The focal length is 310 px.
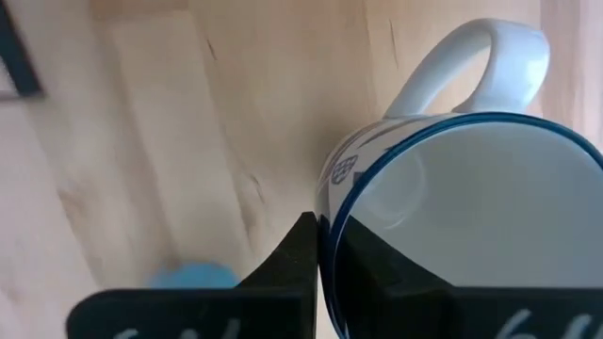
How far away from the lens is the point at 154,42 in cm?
15.8

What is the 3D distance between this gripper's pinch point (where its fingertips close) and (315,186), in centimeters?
8.1

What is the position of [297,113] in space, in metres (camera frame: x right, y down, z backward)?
(-0.001, -0.034, -0.181)

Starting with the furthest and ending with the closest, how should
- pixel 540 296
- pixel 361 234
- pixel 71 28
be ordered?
pixel 71 28
pixel 361 234
pixel 540 296

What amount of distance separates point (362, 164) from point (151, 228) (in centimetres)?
14.3

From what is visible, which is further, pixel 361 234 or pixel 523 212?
pixel 523 212

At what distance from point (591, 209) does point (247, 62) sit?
159 millimetres

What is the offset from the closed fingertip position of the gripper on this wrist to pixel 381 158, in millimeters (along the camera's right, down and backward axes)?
(11, -22, 27)

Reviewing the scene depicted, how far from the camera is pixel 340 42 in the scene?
6.91 inches

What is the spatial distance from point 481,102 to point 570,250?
60 mm

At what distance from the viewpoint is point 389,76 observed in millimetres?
186

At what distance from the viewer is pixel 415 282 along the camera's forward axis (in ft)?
0.198

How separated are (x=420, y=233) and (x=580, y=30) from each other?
0.187 m

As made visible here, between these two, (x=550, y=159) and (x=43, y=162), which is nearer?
(x=550, y=159)

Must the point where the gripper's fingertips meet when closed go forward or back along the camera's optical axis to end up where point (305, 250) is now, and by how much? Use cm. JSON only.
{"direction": "back", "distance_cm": 3.4}

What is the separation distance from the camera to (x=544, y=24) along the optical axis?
19.7 cm

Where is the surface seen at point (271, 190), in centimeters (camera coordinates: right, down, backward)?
(-1.7, 1.2, -18.9)

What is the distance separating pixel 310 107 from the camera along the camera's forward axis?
181mm

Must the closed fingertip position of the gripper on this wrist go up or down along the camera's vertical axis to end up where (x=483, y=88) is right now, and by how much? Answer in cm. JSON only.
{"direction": "up", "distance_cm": 4.5}

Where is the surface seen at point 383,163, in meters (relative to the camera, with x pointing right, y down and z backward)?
(0.022, -0.002, -0.081)

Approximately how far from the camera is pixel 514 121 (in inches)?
3.35

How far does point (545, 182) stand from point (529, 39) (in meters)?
0.048

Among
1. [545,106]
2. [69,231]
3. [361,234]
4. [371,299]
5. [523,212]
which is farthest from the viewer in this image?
[545,106]

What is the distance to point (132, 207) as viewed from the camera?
0.174 meters

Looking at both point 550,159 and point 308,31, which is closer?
point 550,159

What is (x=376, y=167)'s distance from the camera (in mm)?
81

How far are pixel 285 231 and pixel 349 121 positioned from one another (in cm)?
8.0
